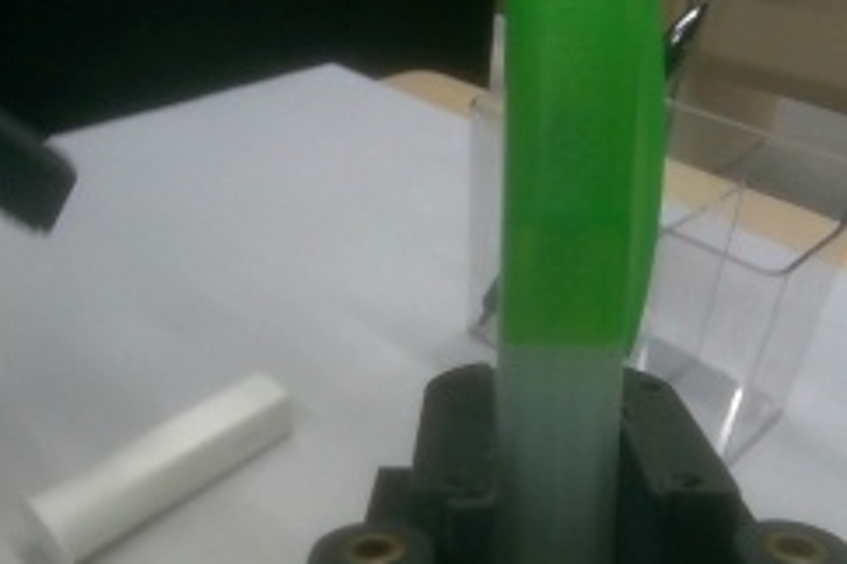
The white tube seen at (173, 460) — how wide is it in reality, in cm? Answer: Looks like 2.3 cm.
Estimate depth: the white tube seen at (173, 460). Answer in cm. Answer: Depth: 24.4 cm.
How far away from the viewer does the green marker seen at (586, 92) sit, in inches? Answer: About 2.8 in.
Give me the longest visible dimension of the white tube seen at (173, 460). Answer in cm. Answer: I'd say 8.9 cm.
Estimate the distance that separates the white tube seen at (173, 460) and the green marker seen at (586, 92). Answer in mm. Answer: Somewhere around 211 mm.
